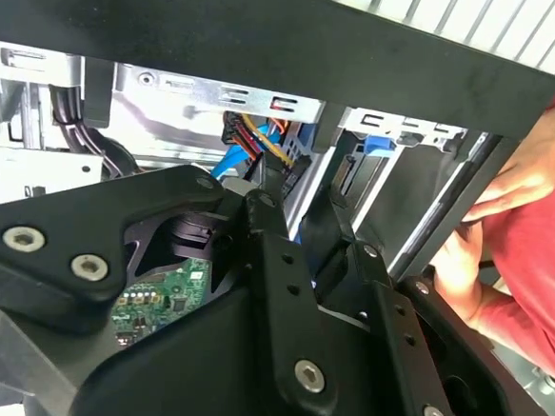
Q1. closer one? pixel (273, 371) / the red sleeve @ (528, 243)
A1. Pixel (273, 371).

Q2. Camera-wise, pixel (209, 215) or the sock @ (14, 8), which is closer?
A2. I can't see the sock here.

